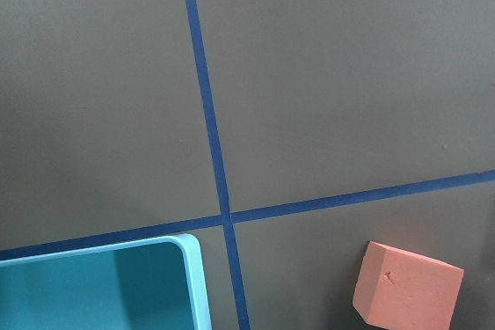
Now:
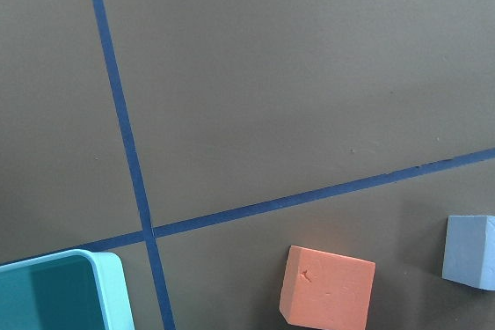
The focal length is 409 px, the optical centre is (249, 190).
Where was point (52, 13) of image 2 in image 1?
out of view
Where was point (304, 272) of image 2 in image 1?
[387, 273]
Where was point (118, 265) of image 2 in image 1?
[197, 248]
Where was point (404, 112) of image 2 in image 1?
out of view
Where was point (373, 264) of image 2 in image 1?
[461, 271]
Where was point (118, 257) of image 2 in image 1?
[196, 239]
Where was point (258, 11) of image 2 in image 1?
out of view
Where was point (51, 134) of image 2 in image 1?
[137, 114]
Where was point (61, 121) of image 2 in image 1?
[147, 101]
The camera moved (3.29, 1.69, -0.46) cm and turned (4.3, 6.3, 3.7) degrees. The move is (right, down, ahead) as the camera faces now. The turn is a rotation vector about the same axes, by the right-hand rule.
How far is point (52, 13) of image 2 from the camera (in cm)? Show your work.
In image 1: out of view, so can't triangulate
Depth by eye ≈ 38.3 cm
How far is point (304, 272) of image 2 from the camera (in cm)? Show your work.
In image 1: (387, 273)
Lens distortion: small
Without the rotation = (387, 273) rotated by (-4.3, -6.3, -3.7) degrees = (346, 295)
Disparity in x = 346 − 304 = 42 px
Pixels from centre = 346 − 249 = 97 px
Depth = (focal length × move right − pixels from centre × move ahead) ÷ disparity = (409 × 3.29 − 97 × (-0.46)) ÷ 42 = (1345.61 − (-44.62)) ÷ 42 = 1390.23 ÷ 42 = 33.1 cm
